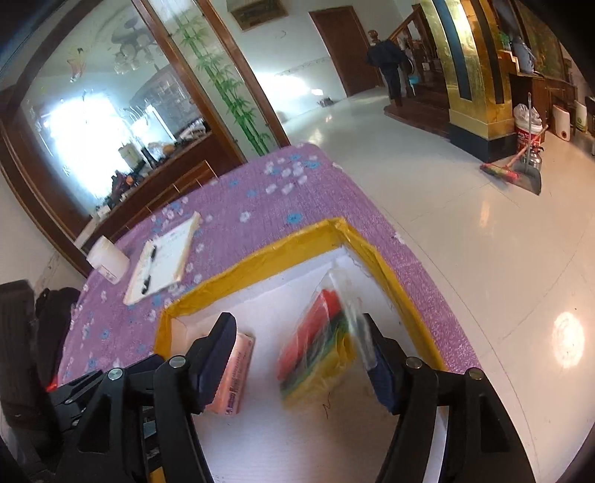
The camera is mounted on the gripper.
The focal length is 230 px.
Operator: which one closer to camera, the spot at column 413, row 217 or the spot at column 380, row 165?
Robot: the spot at column 413, row 217
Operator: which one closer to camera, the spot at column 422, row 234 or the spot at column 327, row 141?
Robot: the spot at column 422, row 234
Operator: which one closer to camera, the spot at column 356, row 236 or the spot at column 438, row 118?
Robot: the spot at column 356, row 236
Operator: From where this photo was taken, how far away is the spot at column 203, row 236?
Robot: about 0.40 metres
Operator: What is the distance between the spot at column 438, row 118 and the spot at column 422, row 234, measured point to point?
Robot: about 1.53 metres
